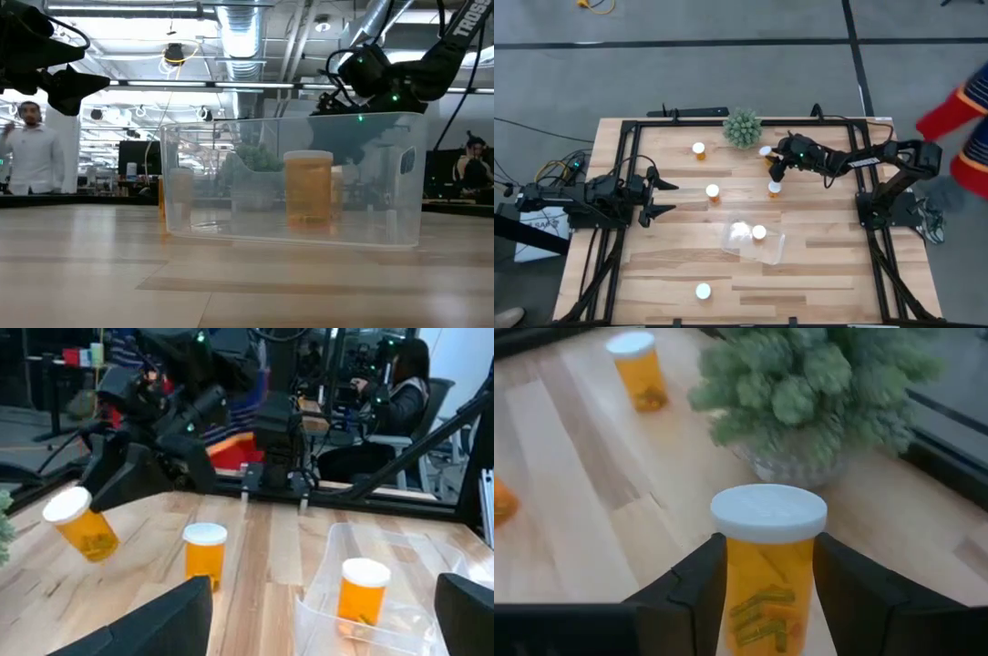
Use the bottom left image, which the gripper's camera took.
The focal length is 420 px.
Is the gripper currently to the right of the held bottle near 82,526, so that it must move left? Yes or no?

yes

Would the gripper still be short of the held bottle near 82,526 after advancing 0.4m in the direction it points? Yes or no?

no

